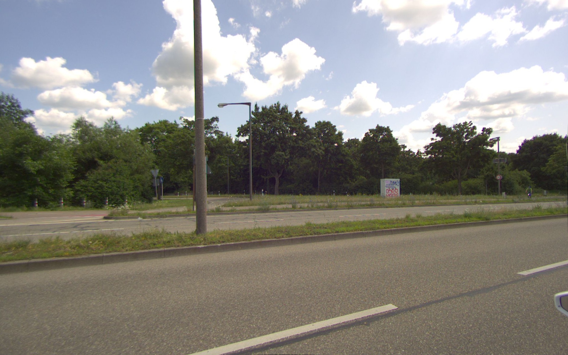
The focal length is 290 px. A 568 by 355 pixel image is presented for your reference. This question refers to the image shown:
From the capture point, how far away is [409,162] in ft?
210

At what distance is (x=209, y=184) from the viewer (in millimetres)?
76676

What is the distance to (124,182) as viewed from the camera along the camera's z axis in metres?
28.0

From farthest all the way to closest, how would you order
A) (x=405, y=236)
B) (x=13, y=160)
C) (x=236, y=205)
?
(x=13, y=160)
(x=236, y=205)
(x=405, y=236)

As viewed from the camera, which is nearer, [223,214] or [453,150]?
[223,214]

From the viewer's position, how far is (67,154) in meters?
23.0

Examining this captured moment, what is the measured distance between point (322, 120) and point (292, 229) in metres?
48.3

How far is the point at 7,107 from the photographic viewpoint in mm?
31193

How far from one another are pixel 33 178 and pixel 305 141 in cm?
3118

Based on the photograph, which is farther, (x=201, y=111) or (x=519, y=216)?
(x=519, y=216)

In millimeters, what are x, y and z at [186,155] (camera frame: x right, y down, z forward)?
(-10679, -2530, 31308)

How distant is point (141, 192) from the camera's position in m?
35.2

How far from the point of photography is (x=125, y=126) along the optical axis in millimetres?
33539

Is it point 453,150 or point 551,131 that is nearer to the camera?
point 453,150

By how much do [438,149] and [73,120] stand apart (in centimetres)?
4862

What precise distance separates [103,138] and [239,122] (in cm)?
1885

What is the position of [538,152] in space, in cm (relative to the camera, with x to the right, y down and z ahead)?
(5134, -534, 5930)

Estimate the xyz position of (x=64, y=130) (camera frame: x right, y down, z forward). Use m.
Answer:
(-21.74, -4.58, 28.56)

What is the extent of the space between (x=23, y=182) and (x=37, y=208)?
355 centimetres

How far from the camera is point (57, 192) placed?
22843 millimetres

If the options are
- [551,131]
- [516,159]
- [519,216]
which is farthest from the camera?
[516,159]

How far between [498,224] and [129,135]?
115ft

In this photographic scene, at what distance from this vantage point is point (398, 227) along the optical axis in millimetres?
8494
